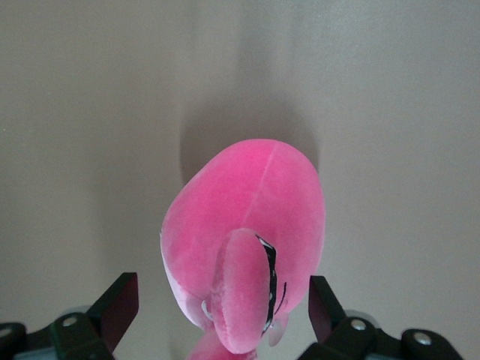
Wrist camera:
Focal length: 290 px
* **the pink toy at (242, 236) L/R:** Right.
